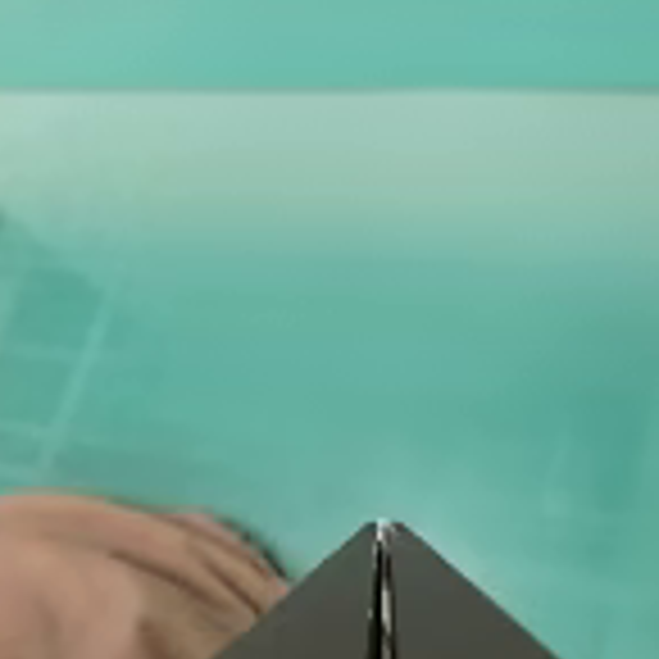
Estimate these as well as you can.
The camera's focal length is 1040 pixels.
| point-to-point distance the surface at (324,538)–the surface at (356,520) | 2.1 cm |
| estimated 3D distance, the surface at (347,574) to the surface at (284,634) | 2.2 cm |
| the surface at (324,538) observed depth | 59.7 cm |
